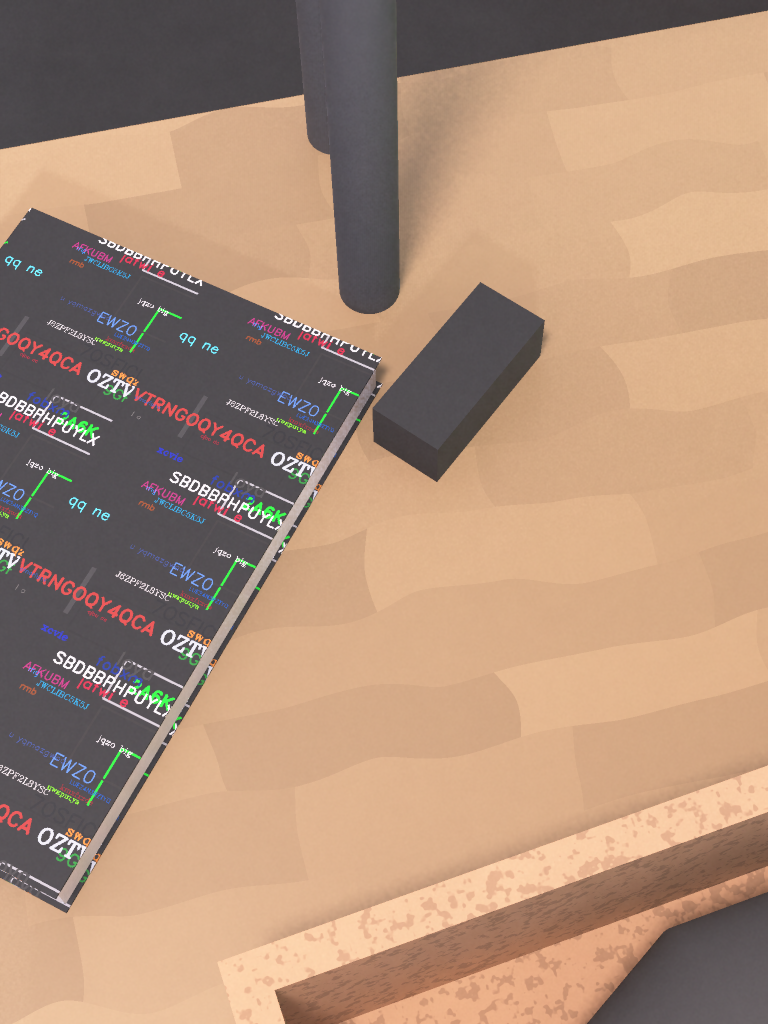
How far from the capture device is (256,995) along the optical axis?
419 millimetres

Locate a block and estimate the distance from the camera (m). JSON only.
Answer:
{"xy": [457, 381], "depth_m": 0.560}

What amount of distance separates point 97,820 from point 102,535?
0.094 m

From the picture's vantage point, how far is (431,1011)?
1.596 ft

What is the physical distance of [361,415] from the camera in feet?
1.901

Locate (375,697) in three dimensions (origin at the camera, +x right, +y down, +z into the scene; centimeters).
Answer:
(-0.3, 5.9, 53.4)

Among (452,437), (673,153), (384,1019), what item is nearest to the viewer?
(384,1019)

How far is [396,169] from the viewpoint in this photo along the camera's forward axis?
53.9 cm

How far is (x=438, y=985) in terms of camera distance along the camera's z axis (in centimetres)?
48.8

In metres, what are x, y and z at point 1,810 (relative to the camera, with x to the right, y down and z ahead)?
(-0.114, 0.089, 0.500)

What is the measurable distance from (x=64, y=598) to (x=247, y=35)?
1.103 m

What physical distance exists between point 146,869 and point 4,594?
0.322 feet

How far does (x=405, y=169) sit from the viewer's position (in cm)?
62.9

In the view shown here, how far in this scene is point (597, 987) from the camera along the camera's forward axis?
1.604ft

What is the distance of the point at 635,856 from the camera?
43.3cm

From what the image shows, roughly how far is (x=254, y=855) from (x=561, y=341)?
210mm

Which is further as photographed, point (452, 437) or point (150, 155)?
point (150, 155)

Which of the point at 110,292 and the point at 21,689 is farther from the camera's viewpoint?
the point at 110,292
